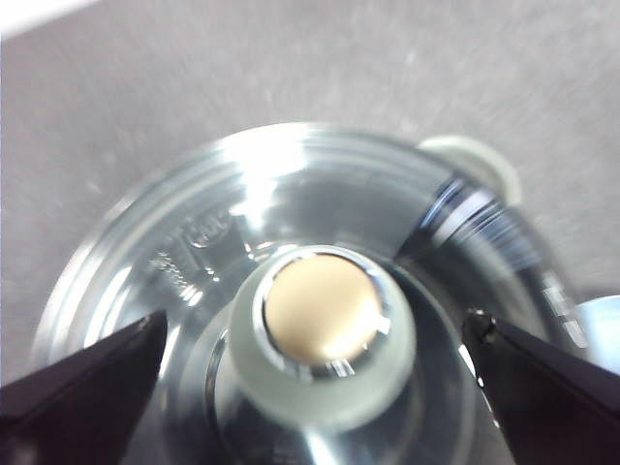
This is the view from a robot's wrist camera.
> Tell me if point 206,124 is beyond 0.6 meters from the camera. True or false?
false
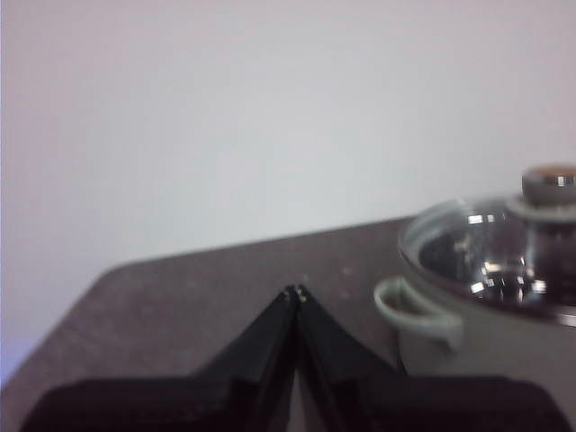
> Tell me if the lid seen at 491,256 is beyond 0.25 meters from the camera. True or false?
true
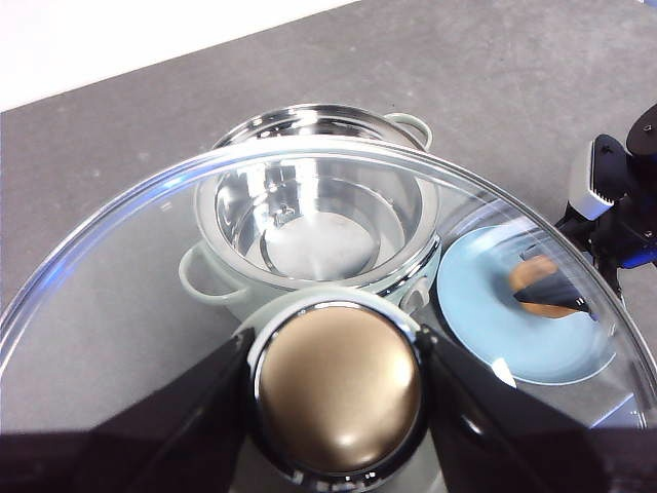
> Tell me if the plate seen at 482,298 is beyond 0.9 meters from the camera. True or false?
false
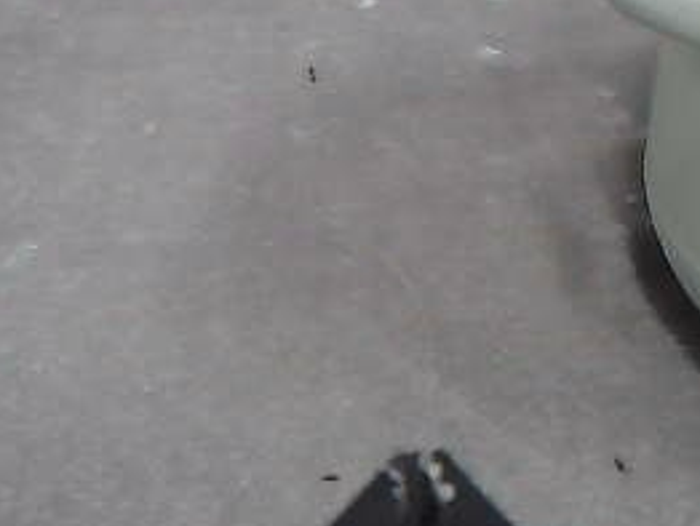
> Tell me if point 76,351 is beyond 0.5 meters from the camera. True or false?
false
